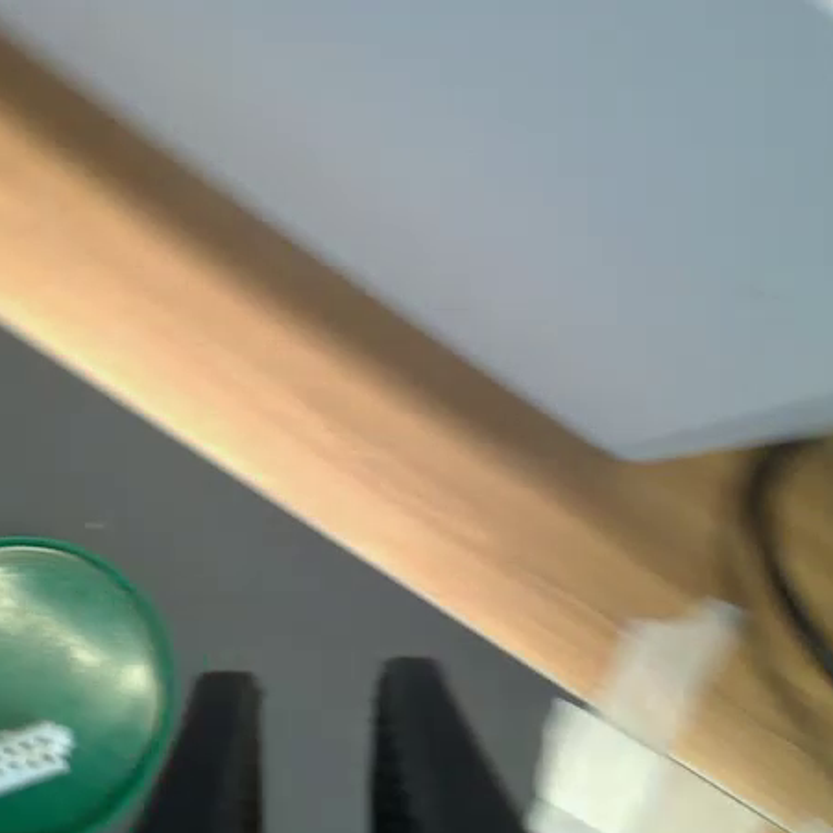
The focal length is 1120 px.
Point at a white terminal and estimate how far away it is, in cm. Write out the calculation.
Location: (26, 756)
Edges: (3, 731), (22, 787)
Size in the image = √((22 − 3)² + (787 − 731)²) = 59 px
Real size ≈ 1.6 cm
Depth = focal length × real size / size in the image = 1120 × 1.6 / 59 = 30.4 cm
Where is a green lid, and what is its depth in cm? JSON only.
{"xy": [10, 636], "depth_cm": 32.0}
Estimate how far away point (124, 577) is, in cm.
33.2
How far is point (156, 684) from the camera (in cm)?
32.9
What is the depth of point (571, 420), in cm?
36.8
